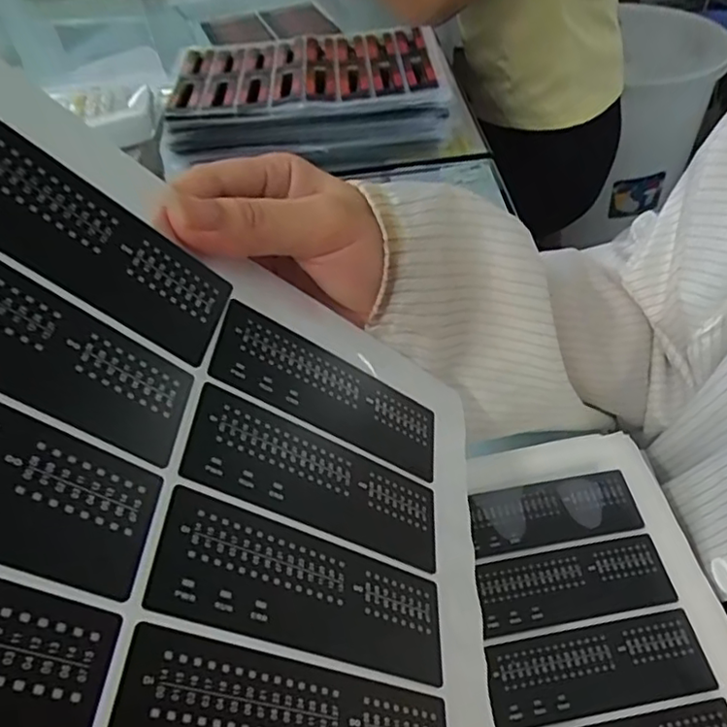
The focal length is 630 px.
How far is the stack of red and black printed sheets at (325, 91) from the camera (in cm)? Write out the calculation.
Endpoints: (164, 119), (454, 93)
Actual size ≈ 30.2 cm
Apparent size = √((454 − 164)² + (119 − 93)²) = 291 px
Distance = focal length × actual size / apparent size = 630 × 30.2 / 291 = 65.4 cm
